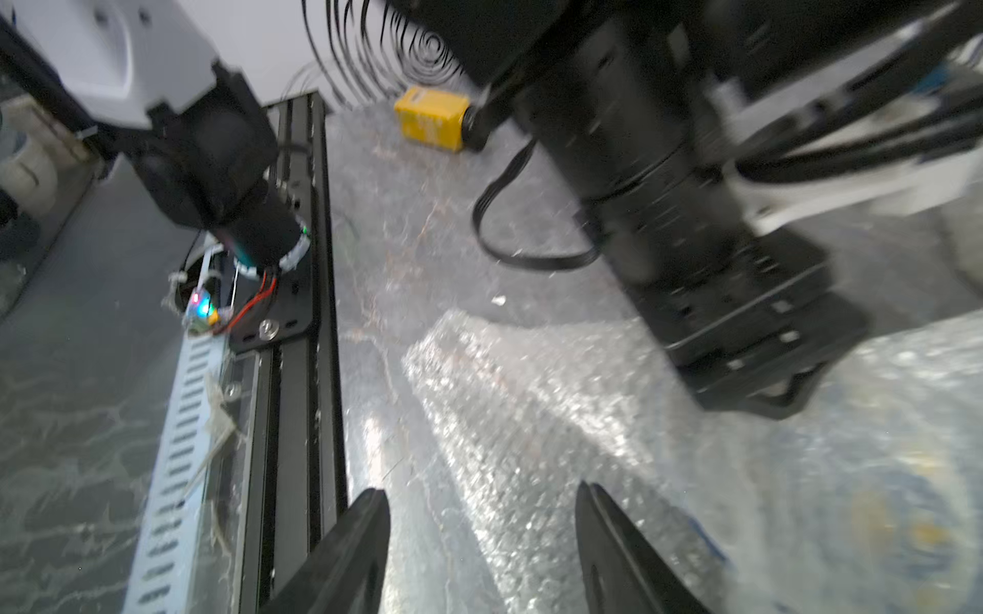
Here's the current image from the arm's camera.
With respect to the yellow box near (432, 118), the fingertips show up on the right side of the frame.
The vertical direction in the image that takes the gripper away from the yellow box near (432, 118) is down.
